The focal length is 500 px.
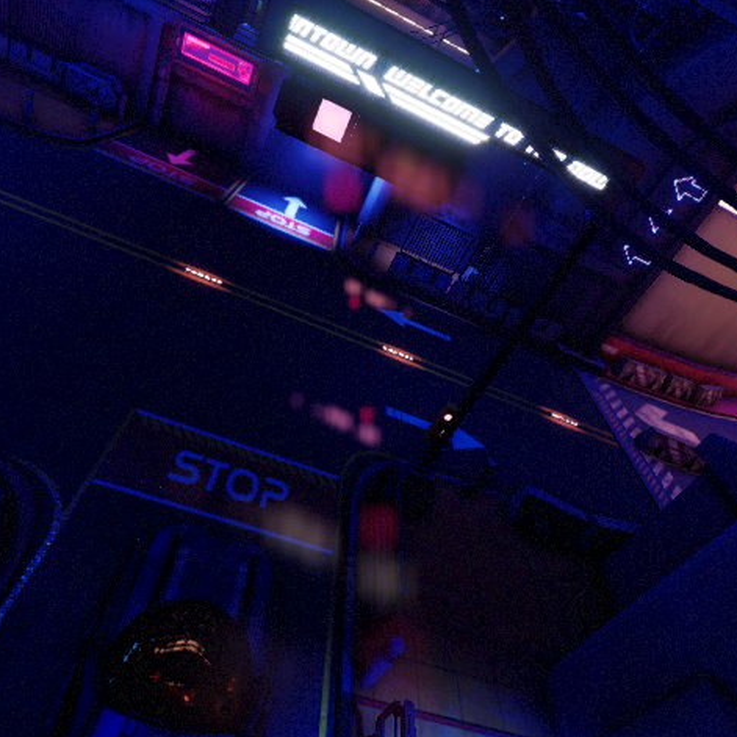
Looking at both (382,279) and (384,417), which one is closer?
(384,417)

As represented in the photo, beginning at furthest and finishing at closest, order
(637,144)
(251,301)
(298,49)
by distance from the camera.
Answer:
(637,144)
(251,301)
(298,49)

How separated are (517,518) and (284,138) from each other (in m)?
20.0

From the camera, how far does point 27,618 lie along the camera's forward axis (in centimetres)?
620

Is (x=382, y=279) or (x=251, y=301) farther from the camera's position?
(x=382, y=279)

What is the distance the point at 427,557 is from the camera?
9496 mm

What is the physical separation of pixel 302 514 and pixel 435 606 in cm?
279

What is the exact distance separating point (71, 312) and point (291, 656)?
8.32 m

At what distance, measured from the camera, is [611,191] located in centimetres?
697

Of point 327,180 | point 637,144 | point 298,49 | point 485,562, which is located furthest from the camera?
point 327,180

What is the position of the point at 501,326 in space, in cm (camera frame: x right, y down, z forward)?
(555, -181, 2099)

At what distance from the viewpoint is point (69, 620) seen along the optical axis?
6386 millimetres

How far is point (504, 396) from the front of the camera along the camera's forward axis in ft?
54.1

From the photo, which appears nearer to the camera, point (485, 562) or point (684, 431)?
point (485, 562)

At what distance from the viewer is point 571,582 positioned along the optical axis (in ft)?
35.0

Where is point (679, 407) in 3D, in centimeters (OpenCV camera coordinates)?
(1422, 174, 2325)

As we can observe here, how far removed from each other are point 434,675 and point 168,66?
79.7 ft

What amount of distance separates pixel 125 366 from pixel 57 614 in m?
5.04

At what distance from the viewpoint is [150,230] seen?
15.0 m

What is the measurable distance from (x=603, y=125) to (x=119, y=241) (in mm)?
17699

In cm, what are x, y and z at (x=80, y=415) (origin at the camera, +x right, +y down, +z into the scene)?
(-510, 81, 880)

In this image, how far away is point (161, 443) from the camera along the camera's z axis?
910 centimetres

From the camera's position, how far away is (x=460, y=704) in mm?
7592
